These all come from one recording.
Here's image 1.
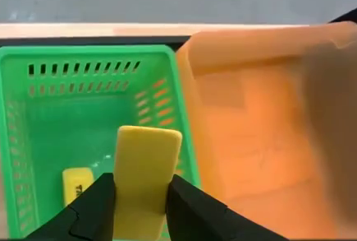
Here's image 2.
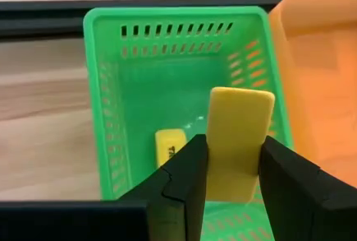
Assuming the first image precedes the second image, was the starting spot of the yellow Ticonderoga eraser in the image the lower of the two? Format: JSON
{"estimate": "yes"}

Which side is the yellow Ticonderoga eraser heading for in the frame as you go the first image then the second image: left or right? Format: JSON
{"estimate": "right"}

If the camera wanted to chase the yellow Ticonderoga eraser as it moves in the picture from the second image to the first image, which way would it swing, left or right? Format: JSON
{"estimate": "left"}

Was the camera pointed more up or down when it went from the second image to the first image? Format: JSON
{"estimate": "up"}

